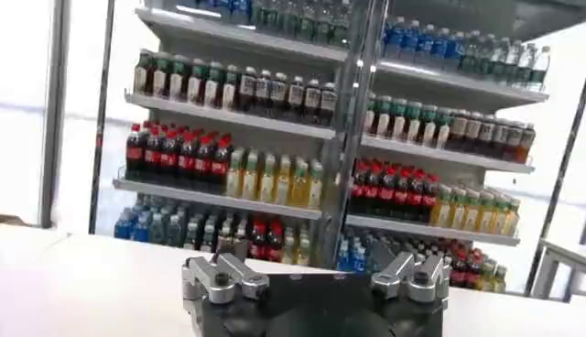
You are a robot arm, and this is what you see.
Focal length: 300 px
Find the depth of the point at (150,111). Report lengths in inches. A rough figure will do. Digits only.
61
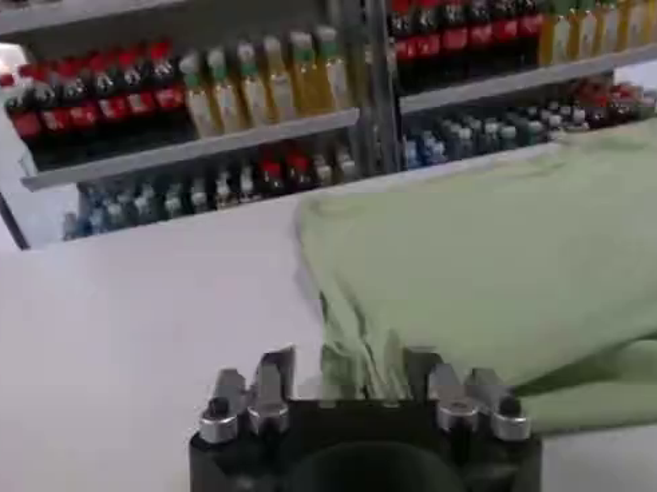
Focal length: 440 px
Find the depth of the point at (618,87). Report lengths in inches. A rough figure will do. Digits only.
54
